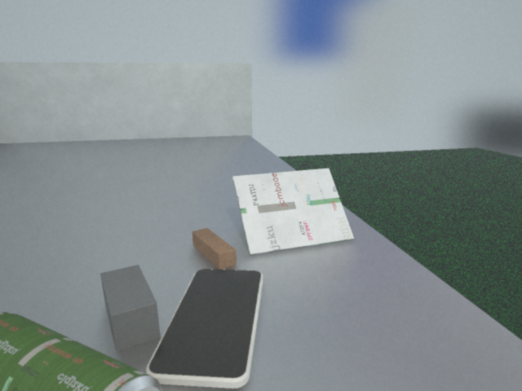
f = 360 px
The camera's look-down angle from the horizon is 17 degrees.
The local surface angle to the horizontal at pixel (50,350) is 3 degrees.
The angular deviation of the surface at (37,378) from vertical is 61 degrees.
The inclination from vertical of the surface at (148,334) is 0 degrees.
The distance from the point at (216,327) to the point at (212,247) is 5 inches.
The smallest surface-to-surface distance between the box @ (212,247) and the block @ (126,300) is 3 inches.
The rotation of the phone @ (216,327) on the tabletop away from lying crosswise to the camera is 85 degrees.
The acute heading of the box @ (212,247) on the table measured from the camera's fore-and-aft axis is 32 degrees.
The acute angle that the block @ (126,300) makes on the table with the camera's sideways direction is 61 degrees.
